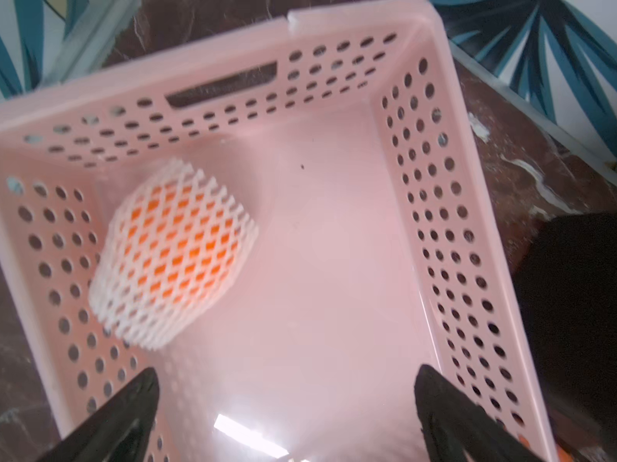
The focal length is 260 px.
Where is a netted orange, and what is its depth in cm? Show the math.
Pixel: (173, 258)
Edges: (117, 209), (213, 304)
Apparent span = √((213 − 117)² + (304 − 209)²) = 135 px
True span ≈ 7.8 cm
Depth = focal length × true span / apparent span = 260 × 7.8 / 135 = 15.0 cm
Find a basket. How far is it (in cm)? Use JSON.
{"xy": [438, 208], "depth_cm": 17.6}
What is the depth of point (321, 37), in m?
0.14
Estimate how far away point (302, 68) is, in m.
0.16
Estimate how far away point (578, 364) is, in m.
0.16
